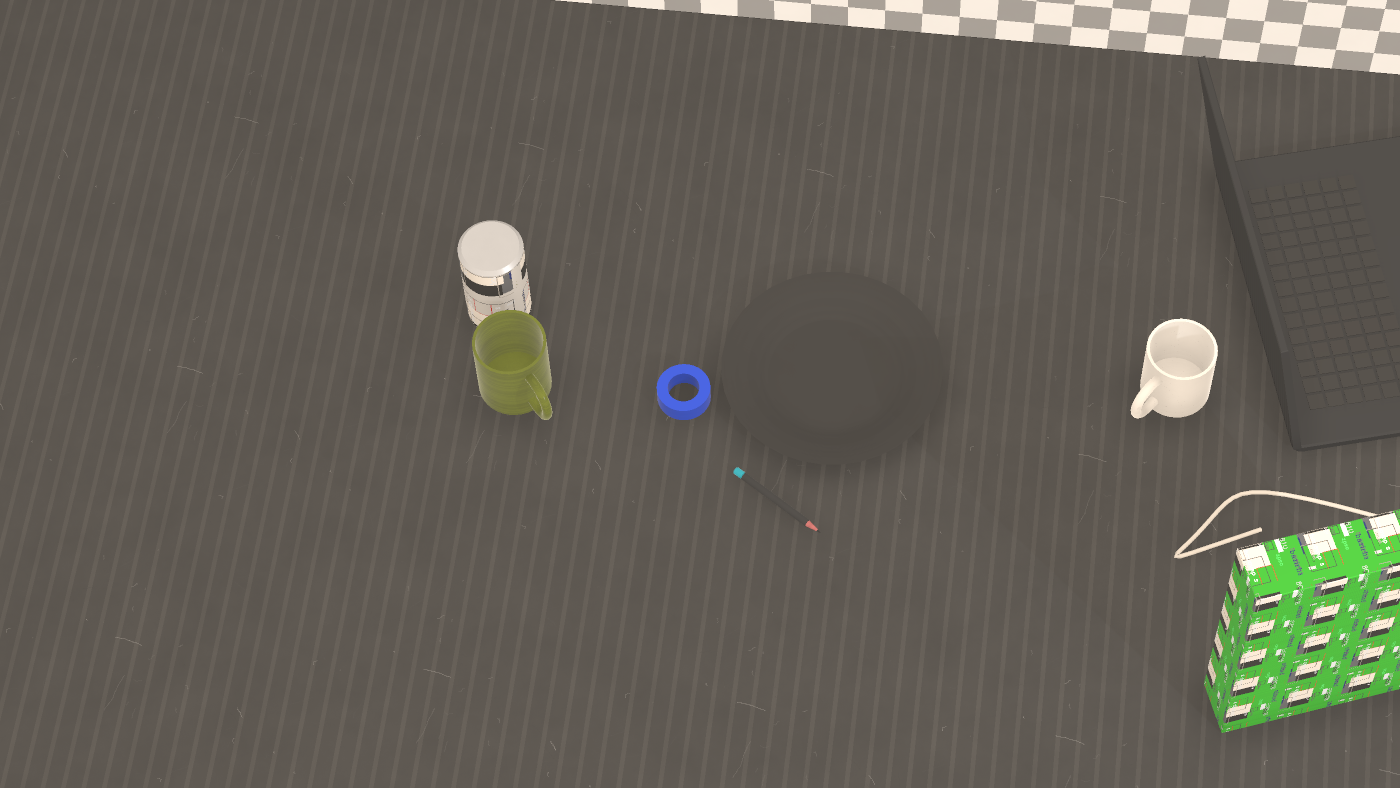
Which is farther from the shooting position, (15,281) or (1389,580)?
(15,281)

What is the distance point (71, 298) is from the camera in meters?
3.543

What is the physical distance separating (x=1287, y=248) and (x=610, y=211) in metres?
0.699

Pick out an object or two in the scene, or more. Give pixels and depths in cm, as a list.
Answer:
- mug (513, 363): 348.6 cm

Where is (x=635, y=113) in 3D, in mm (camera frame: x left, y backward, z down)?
(68, -3635, -297)

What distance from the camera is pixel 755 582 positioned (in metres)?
3.364

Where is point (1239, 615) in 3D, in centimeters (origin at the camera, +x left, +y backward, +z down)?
(-48.6, -309.2, 20.0)

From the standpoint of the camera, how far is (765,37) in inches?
144.80

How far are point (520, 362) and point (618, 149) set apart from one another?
276 mm

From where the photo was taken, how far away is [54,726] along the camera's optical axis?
330.9cm

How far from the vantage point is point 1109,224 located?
3.552 m

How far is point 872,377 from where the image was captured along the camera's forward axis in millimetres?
3467

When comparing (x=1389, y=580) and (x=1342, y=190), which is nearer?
(x=1389, y=580)

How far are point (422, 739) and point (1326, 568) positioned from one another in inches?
34.58

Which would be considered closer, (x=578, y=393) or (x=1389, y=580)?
(x=1389, y=580)

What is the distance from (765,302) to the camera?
11.475 feet

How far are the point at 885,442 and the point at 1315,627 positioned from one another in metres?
0.512

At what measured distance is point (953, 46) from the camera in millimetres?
3666
